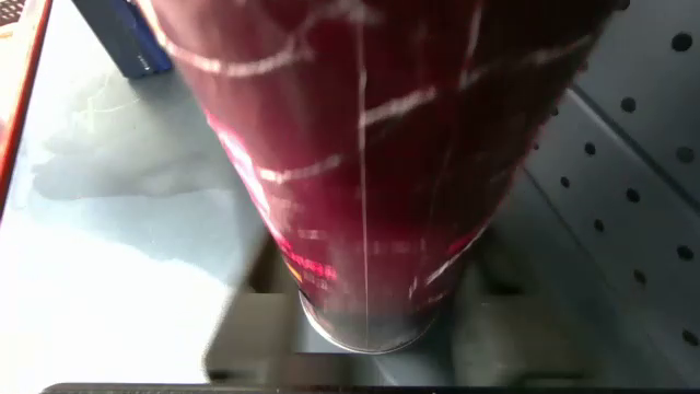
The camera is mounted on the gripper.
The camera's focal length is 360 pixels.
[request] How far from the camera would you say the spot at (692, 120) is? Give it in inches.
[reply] 4.3 in
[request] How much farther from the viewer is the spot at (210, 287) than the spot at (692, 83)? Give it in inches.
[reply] 2.8 in
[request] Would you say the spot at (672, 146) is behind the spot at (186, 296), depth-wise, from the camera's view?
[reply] No
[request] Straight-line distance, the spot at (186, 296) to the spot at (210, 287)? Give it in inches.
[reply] 0.5 in
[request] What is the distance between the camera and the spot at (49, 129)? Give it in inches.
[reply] 9.4 in
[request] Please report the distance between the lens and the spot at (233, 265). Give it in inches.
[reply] 7.1 in
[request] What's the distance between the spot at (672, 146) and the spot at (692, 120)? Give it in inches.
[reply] 0.4 in
